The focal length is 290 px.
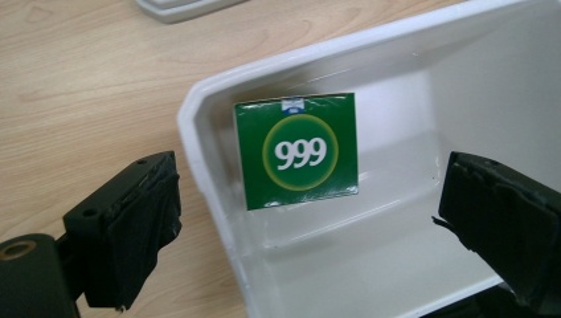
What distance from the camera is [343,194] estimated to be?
21.4 centimetres

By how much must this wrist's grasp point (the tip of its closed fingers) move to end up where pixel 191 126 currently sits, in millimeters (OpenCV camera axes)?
(-53, -23, 27)

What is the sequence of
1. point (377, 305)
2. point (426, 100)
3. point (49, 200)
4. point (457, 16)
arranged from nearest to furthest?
point (457, 16) < point (377, 305) < point (49, 200) < point (426, 100)

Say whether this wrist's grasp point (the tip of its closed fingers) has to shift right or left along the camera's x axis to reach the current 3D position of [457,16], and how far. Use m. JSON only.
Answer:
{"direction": "right", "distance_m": 0.080}

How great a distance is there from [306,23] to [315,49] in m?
0.14

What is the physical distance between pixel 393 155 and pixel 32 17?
344 millimetres

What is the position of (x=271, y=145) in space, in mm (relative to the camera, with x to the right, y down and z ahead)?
(-6, -10, 198)

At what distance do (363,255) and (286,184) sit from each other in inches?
5.00

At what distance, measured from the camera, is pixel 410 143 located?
303mm

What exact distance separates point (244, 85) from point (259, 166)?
2.35 inches

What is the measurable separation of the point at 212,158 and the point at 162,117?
0.346 ft

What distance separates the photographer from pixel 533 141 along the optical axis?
0.22 meters

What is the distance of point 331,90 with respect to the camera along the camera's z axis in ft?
0.91

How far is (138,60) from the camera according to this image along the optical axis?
9.72 inches

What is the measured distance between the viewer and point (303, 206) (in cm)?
29.3

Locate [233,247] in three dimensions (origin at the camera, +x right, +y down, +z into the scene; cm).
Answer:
(-2.5, 4.7, 15.4)

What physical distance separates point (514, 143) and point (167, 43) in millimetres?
306

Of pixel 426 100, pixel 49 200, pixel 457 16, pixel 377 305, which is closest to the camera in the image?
pixel 457 16

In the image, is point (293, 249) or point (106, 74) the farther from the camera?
point (293, 249)

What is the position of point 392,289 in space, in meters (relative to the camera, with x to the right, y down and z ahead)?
(0.094, 0.110, 0.242)

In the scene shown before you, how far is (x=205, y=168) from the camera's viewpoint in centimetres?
14.6

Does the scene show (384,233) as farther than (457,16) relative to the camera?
Yes

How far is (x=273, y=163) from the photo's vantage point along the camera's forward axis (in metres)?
0.20

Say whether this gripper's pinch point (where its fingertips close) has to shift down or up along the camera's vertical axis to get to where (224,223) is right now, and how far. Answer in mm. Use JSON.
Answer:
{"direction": "down", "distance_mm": 26}

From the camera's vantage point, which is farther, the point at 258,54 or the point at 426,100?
the point at 426,100

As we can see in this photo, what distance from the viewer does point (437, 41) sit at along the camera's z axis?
10.28 inches

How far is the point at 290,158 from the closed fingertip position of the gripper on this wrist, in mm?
89
